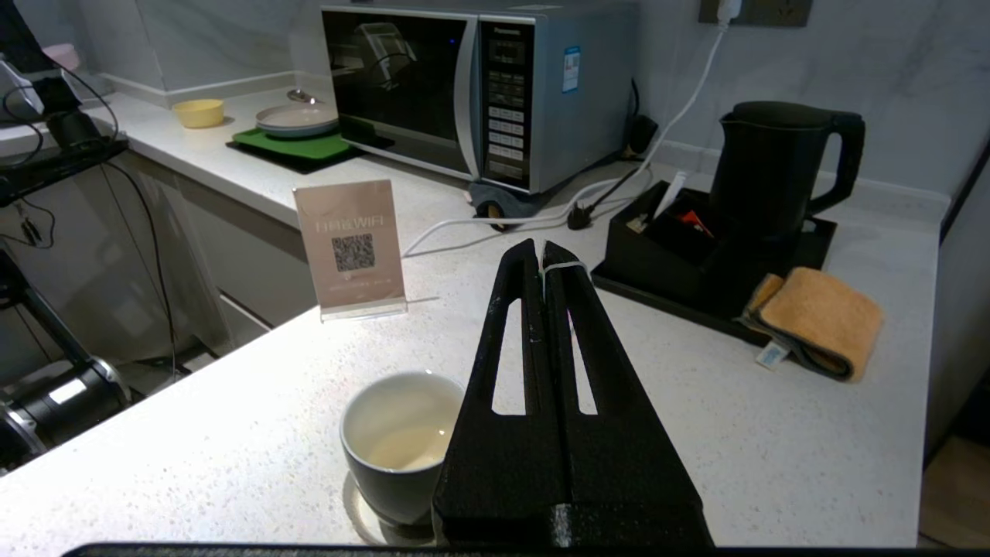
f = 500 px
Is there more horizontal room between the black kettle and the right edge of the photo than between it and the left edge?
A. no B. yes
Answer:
A
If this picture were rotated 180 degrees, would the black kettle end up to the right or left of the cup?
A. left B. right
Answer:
A
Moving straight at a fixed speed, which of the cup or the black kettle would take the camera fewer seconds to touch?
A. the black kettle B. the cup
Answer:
B
